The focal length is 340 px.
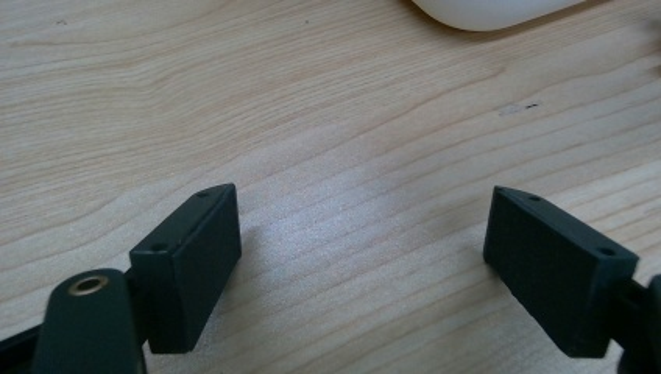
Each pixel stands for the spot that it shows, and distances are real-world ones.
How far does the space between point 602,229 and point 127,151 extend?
0.537 ft

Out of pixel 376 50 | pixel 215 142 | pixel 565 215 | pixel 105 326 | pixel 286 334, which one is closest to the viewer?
pixel 105 326

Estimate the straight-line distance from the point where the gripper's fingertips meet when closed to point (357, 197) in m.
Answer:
0.004

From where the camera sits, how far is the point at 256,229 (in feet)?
0.355

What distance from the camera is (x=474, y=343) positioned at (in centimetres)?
9.3

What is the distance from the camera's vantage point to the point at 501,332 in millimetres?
94

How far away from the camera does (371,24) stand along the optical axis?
0.156m

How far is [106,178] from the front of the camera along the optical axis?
11.6 cm

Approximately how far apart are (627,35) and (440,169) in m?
0.120

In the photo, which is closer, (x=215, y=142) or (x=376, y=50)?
(x=215, y=142)

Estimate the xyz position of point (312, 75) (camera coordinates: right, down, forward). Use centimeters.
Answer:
(-0.8, -4.6, 14.0)

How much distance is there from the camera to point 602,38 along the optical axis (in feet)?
0.498

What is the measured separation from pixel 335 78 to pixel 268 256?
0.078m

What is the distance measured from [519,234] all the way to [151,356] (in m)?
0.092

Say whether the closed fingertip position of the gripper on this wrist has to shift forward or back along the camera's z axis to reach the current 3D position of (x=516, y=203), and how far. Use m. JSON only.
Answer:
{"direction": "back", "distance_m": 0.036}

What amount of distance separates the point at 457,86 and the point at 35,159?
0.161m

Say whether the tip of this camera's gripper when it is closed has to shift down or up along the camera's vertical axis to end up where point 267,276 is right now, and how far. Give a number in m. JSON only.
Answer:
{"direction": "down", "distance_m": 0.019}

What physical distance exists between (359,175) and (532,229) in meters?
0.058

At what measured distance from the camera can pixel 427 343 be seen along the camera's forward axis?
0.304 feet

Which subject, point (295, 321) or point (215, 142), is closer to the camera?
point (295, 321)

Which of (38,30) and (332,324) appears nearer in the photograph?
(332,324)

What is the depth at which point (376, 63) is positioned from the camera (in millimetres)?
144

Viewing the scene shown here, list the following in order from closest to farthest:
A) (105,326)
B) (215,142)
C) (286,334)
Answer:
1. (105,326)
2. (286,334)
3. (215,142)

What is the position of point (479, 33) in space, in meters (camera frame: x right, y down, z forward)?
(0.068, -0.070, 0.153)

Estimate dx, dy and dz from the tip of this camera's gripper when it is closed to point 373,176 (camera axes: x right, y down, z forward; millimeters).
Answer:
(5, -11, 4)

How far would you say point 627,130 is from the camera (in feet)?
0.416

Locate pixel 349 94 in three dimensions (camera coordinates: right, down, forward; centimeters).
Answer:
(0.8, -3.7, 13.5)
